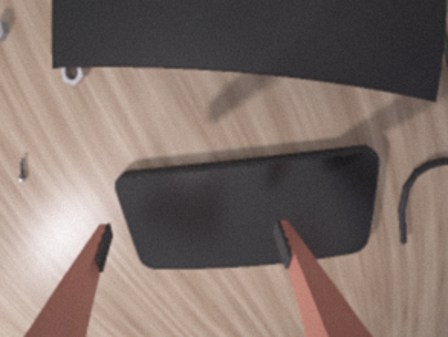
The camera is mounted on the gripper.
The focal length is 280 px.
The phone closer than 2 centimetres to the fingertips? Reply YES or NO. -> NO.
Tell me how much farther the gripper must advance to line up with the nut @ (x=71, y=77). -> 5.1 centimetres.
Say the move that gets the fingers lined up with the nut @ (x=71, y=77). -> Left 6.7 centimetres and up 6.0 centimetres.
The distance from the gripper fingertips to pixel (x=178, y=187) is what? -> 3.2 centimetres.
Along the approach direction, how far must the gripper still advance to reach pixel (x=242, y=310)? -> 2.0 centimetres.
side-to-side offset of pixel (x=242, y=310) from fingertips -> Right 3.7 centimetres.
